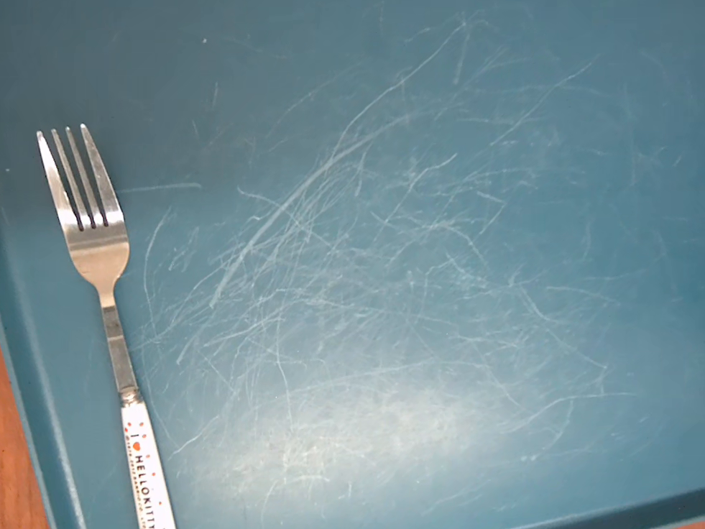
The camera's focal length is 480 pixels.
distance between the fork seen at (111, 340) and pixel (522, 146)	0.184 m
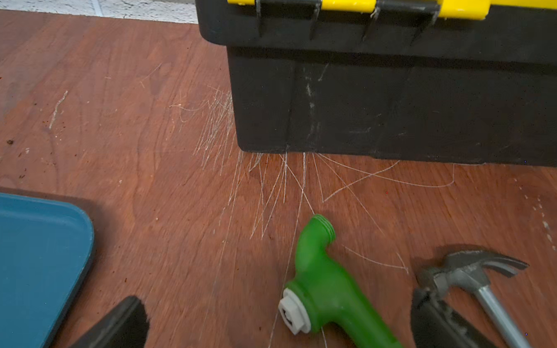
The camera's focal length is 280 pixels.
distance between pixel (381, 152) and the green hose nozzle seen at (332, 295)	0.120 m
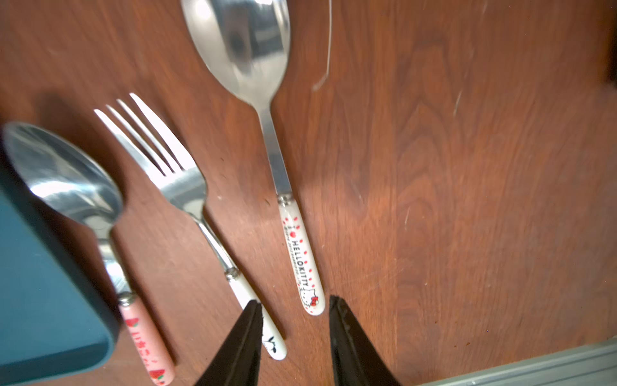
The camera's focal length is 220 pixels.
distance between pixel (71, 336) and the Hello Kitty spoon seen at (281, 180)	0.168 m
